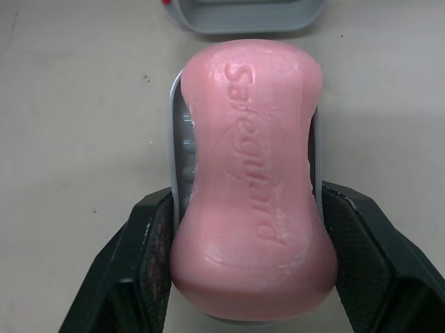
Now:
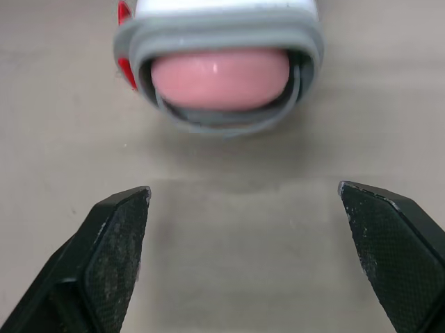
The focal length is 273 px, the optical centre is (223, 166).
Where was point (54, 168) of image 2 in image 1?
[88, 185]
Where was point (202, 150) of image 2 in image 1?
hidden
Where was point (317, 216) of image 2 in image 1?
hidden
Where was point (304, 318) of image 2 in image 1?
out of view
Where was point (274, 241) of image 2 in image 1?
hidden
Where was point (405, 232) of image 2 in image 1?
on the gripper
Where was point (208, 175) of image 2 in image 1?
hidden
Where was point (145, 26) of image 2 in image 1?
moved
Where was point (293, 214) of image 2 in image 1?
hidden
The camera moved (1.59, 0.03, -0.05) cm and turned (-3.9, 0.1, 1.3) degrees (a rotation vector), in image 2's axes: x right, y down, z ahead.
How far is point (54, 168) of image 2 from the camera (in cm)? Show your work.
In image 1: (88, 185)
Lens distortion: small
With the camera's turn undone = (88, 185) rotated by (3.9, -0.1, -1.3) degrees = (88, 169)
Shift in x = 88 - 54 = 34 px
Pixels from centre = 88 - 223 = -135 px
Depth = (focal length * move right - pixels from centre * move ahead) / shift = (273 * 1.59 - (-135) * (-0.05)) / 34 = (434.07 - 6.75) / 34 = 427.32 / 34 = 12.6 cm
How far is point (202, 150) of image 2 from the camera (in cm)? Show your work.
In image 1: hidden, so can't triangulate
Depth: about 12.1 cm
